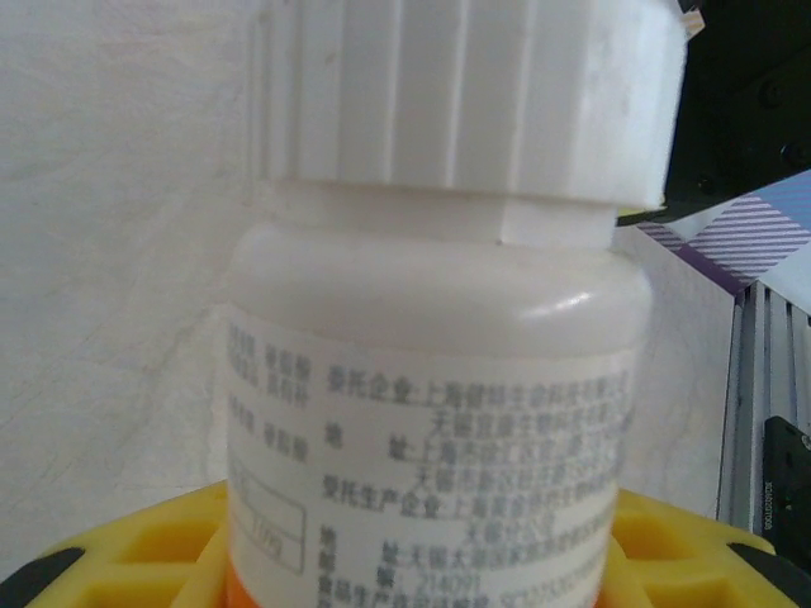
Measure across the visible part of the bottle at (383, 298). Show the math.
Real size ≈ 4.8 cm
Endpoints: (229, 287), (646, 318)
Apparent size = √((646 - 229)² + (318 - 287)²) = 418 px
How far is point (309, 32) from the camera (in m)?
0.051
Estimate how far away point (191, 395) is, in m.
0.276
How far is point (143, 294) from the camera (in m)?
0.300
